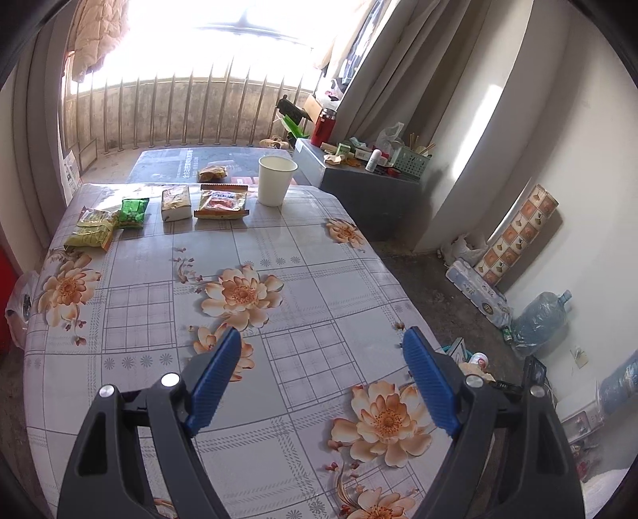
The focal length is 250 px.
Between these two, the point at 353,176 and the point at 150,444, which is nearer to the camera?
the point at 150,444

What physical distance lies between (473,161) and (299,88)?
4.872 feet

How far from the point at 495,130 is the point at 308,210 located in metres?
1.138

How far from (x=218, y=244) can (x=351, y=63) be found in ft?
5.096

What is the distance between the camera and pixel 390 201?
3.683 feet

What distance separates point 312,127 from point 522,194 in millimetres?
1456

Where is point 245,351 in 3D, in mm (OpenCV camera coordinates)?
(-81, 91, 251)

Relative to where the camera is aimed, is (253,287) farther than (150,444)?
Yes

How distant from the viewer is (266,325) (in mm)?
282

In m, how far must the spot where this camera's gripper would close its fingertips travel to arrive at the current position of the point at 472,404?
0.088

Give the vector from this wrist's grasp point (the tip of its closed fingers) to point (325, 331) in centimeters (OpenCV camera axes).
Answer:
(0.8, 4.4, 17.0)

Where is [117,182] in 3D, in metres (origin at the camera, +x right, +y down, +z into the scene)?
(-1.269, -0.542, 1.073)

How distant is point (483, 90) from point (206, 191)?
129.9cm

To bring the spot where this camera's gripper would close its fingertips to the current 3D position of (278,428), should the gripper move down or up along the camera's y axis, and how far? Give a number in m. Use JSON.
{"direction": "down", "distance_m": 0.122}

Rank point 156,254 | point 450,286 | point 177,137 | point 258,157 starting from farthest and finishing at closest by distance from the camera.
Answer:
point 177,137, point 450,286, point 258,157, point 156,254

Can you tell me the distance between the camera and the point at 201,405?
2.61 inches

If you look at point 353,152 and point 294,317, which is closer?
point 294,317

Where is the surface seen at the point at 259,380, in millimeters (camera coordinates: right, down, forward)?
(-63, 117, 233)

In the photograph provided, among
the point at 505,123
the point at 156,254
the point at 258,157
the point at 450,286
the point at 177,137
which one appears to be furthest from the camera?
the point at 177,137

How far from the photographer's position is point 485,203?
4.316 ft

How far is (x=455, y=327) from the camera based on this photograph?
1.059 m

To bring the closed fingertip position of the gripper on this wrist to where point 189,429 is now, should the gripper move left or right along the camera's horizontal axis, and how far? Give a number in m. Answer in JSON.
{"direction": "left", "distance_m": 0.039}

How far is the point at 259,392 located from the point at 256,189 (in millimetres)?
400

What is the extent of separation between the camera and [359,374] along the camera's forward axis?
10.59 inches

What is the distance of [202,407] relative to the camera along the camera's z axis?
2.65 inches

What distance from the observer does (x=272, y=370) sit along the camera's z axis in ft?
0.806

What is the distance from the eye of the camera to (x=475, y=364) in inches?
22.98
